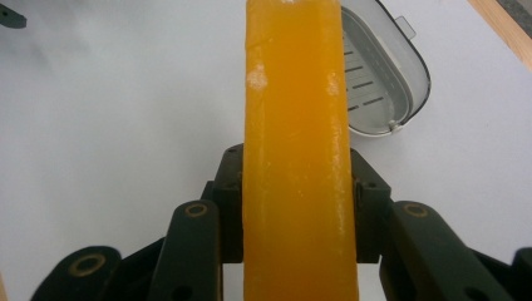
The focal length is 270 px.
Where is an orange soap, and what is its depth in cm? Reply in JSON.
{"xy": [300, 256], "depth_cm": 7.2}
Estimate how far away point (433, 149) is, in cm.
24.7
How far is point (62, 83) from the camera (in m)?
0.241
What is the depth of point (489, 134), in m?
0.256
